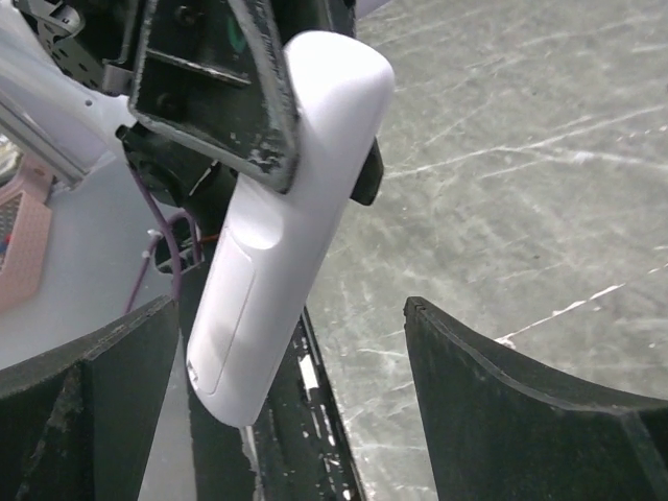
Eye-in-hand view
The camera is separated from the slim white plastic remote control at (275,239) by 14 centimetres.
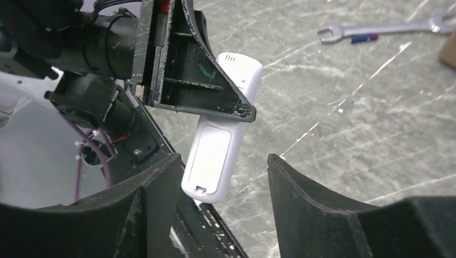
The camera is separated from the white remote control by 21 centimetres.
